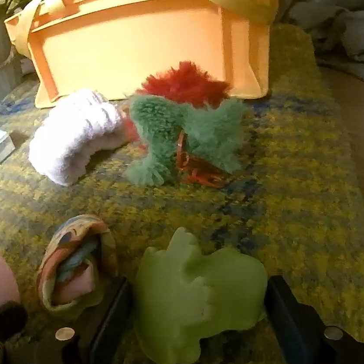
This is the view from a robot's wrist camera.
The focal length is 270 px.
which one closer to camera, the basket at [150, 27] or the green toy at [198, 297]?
The green toy
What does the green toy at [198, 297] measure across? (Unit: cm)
4.2 centimeters
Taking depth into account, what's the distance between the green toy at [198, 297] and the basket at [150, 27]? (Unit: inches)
9.2 inches
